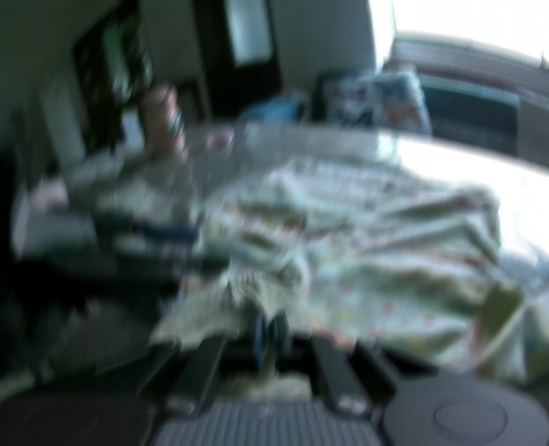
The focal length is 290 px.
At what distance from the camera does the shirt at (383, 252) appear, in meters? 0.26 m
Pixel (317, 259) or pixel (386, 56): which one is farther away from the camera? pixel (386, 56)
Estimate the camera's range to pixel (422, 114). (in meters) 1.46 m
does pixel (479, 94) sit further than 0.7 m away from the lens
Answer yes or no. yes
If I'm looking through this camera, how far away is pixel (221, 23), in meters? 2.41 m
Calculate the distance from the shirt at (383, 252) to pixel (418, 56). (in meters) 2.55 m
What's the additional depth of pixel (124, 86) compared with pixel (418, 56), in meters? 1.79 m
